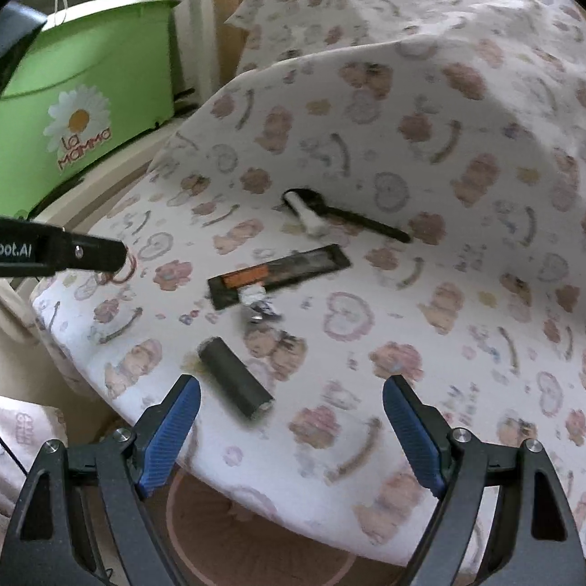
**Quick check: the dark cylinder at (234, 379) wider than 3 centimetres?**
No.

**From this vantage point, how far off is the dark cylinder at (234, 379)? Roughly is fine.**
Around 5 inches.

